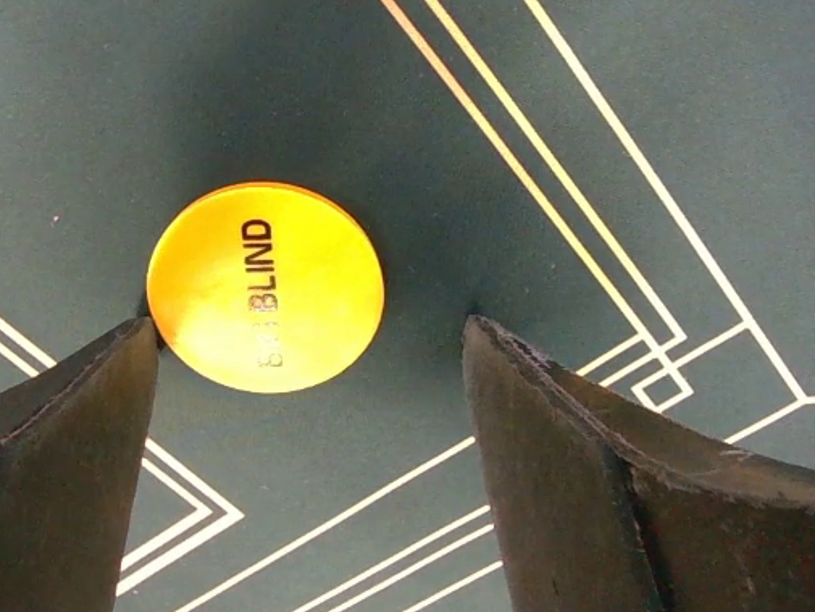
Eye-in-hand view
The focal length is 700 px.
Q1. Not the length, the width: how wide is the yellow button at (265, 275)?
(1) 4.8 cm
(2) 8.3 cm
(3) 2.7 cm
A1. (1) 4.8 cm

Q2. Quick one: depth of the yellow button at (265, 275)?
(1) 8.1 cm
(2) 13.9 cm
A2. (2) 13.9 cm

